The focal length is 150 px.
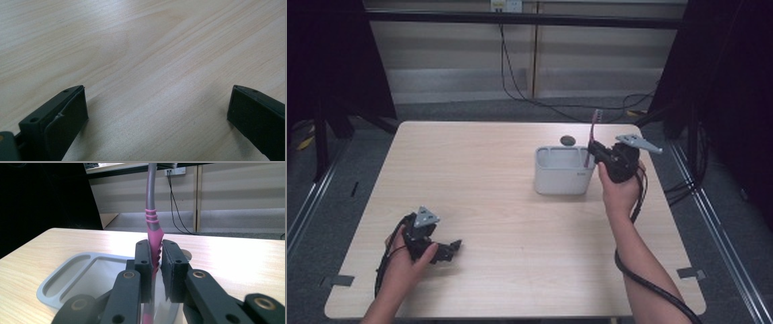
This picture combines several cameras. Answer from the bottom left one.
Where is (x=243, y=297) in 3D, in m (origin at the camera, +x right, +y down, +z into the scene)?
(0.157, 0.083, 0.224)

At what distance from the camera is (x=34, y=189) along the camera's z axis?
4.062ft

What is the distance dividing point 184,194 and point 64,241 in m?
1.187

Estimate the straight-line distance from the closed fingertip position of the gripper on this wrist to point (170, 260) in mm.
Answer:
35

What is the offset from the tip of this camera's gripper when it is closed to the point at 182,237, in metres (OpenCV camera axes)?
(0.098, -0.023, 0.270)

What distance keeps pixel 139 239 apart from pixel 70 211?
1250 millimetres

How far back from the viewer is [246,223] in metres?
1.476

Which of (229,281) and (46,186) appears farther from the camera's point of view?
(46,186)

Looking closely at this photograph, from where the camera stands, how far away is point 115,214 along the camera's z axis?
2.247 metres

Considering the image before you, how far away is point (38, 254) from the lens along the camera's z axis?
0.451 metres

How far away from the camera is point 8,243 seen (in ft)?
3.466

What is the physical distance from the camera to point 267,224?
1.399m

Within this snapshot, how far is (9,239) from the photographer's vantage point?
1061mm

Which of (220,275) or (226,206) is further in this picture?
(226,206)

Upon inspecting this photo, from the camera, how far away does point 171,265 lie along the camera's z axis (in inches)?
2.97

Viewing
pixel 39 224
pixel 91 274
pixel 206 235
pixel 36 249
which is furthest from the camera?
pixel 206 235

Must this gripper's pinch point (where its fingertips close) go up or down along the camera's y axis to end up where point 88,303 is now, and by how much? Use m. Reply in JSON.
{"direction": "down", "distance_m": 0.016}

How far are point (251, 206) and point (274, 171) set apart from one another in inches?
10.74

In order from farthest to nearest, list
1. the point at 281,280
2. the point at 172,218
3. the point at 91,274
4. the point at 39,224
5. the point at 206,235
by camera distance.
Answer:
the point at 172,218 > the point at 206,235 > the point at 39,224 > the point at 281,280 > the point at 91,274

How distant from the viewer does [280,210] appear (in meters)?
1.538

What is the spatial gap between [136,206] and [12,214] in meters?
1.066

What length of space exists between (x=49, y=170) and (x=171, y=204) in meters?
1.149

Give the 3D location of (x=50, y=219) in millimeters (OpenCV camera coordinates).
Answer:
(-852, -220, 1352)

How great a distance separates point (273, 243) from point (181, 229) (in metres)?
1.333

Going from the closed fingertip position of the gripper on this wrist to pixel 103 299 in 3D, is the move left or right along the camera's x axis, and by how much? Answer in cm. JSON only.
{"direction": "left", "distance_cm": 2.6}

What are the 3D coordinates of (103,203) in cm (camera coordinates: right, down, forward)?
(-46.0, -47.7, 174.9)
